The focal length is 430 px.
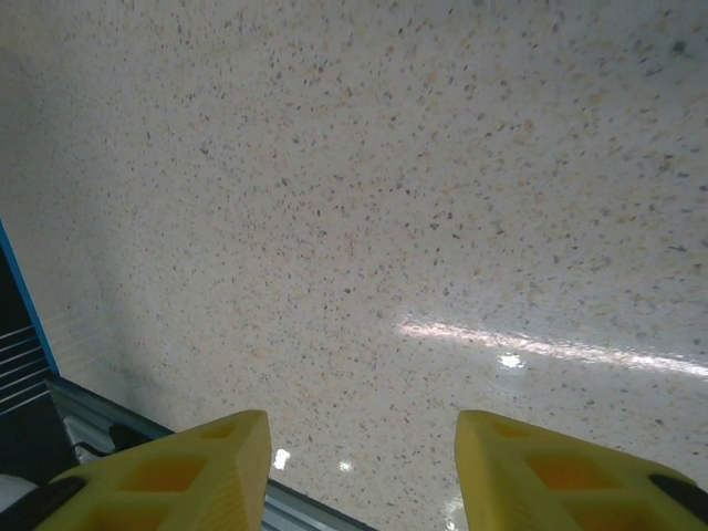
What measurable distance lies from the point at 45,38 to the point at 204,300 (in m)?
0.254

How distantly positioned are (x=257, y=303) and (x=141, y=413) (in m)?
0.300

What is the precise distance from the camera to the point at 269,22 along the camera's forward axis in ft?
0.736

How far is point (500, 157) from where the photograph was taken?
0.182m

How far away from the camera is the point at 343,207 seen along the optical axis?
9.33 inches

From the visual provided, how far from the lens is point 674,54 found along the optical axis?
0.140 meters

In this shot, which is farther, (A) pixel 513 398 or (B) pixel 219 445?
(A) pixel 513 398

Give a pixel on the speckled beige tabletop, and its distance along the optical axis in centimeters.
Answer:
(387, 199), 22.0 centimeters

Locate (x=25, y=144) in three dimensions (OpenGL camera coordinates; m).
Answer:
(-0.340, 0.129, -0.441)

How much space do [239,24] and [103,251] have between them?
285 millimetres

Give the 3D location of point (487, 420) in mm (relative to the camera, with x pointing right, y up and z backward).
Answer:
(25, -29, -82)

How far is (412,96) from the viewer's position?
0.195 m

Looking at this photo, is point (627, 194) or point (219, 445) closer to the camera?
point (219, 445)

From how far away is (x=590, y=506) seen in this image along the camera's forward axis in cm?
5.7

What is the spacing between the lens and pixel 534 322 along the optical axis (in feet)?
0.645

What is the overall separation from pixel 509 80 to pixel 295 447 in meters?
0.294

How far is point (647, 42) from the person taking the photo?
0.469 feet

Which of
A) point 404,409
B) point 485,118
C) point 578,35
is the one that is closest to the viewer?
point 578,35
